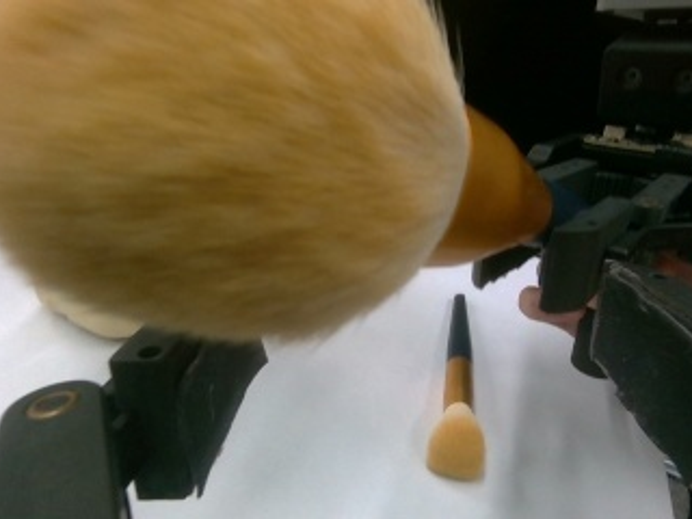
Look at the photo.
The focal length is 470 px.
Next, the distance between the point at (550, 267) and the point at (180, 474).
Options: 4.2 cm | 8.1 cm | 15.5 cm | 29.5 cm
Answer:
8.1 cm
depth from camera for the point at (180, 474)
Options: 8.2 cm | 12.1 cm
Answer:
8.2 cm
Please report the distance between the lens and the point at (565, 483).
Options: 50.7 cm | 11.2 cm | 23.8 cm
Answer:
23.8 cm
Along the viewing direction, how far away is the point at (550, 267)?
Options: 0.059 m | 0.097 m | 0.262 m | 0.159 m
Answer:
0.097 m
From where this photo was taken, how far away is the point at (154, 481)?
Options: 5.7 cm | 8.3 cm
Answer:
8.3 cm
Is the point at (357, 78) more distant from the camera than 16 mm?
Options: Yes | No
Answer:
Yes
